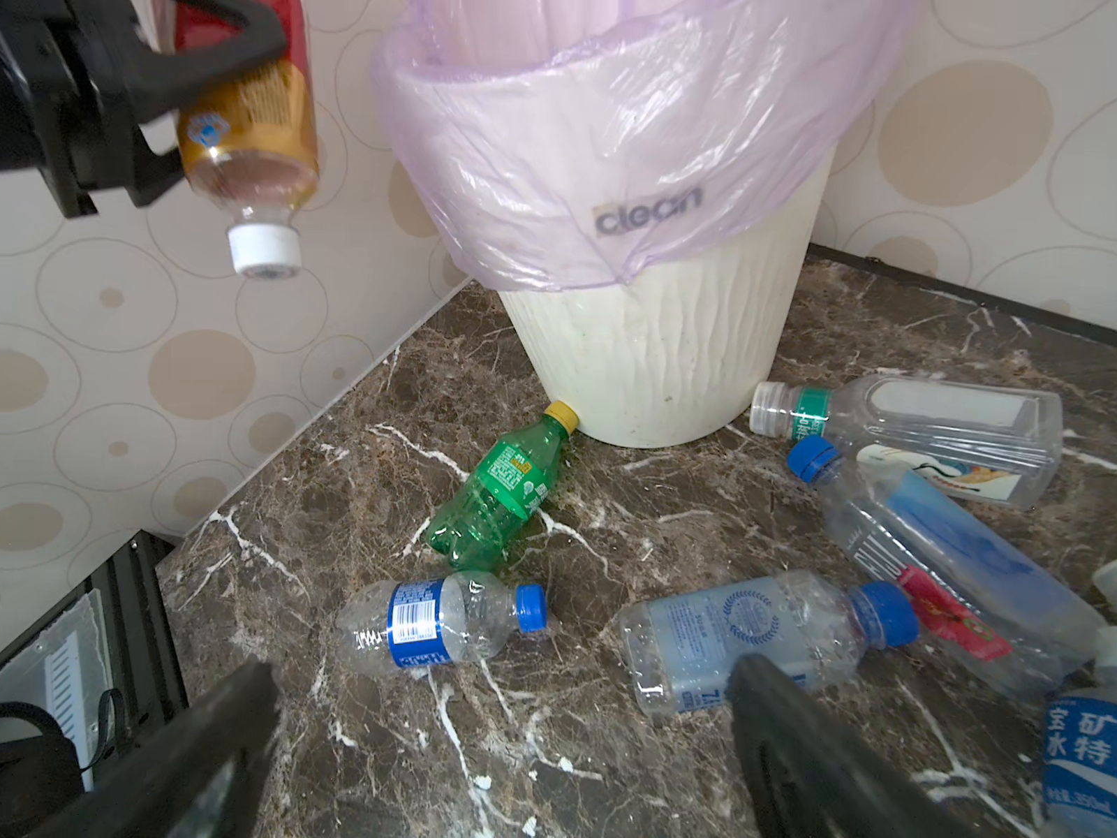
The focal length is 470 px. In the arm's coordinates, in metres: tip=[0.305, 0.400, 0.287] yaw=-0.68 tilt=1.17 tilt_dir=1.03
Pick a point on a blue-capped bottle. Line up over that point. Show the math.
Blue-capped bottle: at (440, 621)
Going straight down, the gripper lands at: (632, 771)
Gap right in the picture ~ -0.113 m
Gap up in the picture ~ 0.082 m
Picture right, in the arm's axes = (cos(yaw), sin(yaw)) = (cos(-0.68), sin(-0.68)) = (0.778, -0.629)
Picture up, in the arm's axes = (-sin(yaw), cos(yaw)) = (0.629, 0.778)
Move = gap right * picture right + gap up * picture up = -0.113 * (0.778, -0.629) + 0.082 * (0.629, 0.778) = (-0.036, 0.135) m
New position = tip + move = (0.305, 0.400) + (-0.036, 0.135) = (0.269, 0.535) m
Distance to move = sqrt((-0.036)**2 + 0.135**2) = 0.140 m
Lined up already (within 0.02 m)? 0.140 >= 0.02, so no
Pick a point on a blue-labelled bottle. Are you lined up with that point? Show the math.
Blue-labelled bottle: at (789, 618)
Going straight down, the gripper lands at: (632, 771)
Gap right in the picture ~ 0.104 m
Gap up in the picture ~ 0.060 m
Picture right, in the arm's axes = (cos(yaw), sin(yaw)) = (cos(-0.68), sin(-0.68)) = (0.778, -0.629)
Picture up, in the arm's axes = (-sin(yaw), cos(yaw)) = (0.629, 0.778)
Move = gap right * picture right + gap up * picture up = 0.104 * (0.778, -0.629) + 0.060 * (0.629, 0.778) = (0.119, -0.019) m
New position = tip + move = (0.305, 0.400) + (0.119, -0.019) = (0.424, 0.381) m
Distance to move = sqrt(0.119**2 + (-0.019)**2) = 0.121 m
Lined up (within 0.02 m)? 0.121 >= 0.02, so no
